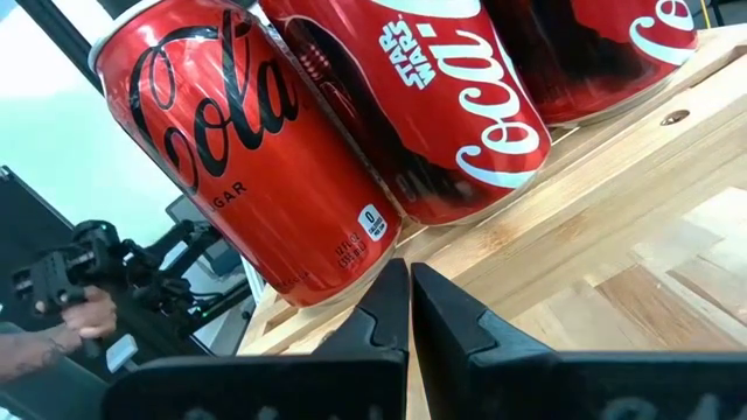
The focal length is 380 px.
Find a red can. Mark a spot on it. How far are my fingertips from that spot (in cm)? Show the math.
Where the fingertips would meet: at (417, 273), depth ≈ 10.9 cm
Red can: at (214, 105), depth ≈ 12.2 cm
Ahead = object depth − fingertip depth = 12.2 − 10.9 = 1.3 cm
Right of the fingertips ≈ -6.5 cm
Down from the fingertips ≈ -5.2 cm
Distance = √(ahead² + right² + down²) = √(1.3² + (-6.5)² + (-5.2)²) = 8.4 cm
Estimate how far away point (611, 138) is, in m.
0.136
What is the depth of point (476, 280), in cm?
12.6
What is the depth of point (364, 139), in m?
0.137
